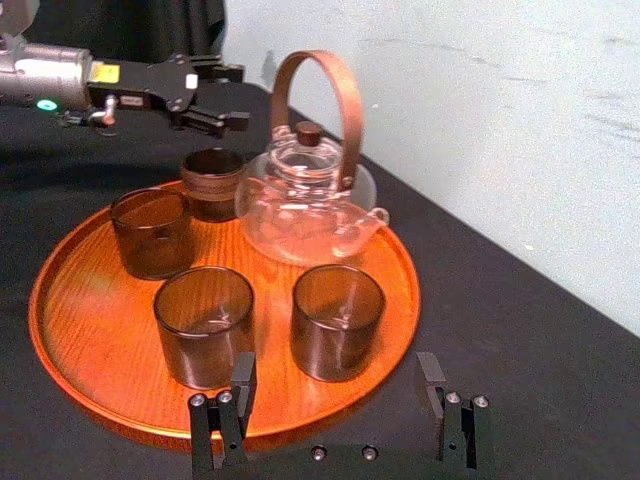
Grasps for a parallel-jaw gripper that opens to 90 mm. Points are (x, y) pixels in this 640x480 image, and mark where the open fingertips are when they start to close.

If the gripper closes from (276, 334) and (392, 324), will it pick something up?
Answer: Yes

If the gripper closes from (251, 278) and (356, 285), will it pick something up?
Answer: No

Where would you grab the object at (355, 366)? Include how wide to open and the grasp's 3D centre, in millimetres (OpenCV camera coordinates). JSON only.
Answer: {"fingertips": [[276, 311], [392, 332]], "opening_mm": 87, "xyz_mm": [9, 56, 291]}

